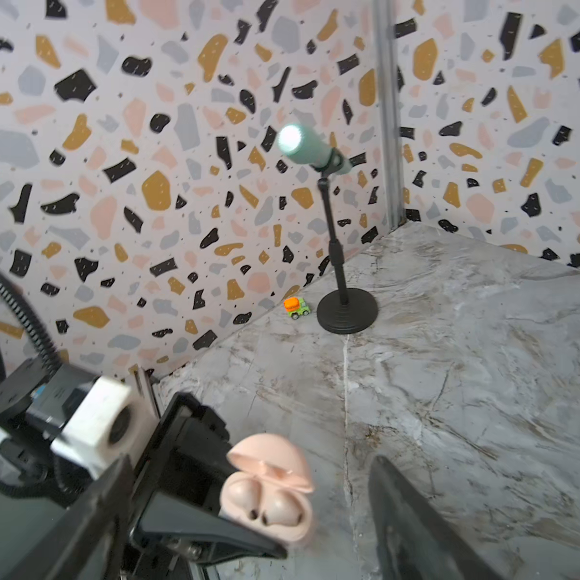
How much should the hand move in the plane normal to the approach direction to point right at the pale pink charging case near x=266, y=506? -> Right by 0.9 cm and down by 7.9 cm.
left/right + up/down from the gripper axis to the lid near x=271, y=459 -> Right by 1.2 cm and down by 6.0 cm.
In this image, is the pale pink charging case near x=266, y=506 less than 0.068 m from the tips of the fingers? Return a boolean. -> False
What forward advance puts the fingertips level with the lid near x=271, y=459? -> 4.9 cm.
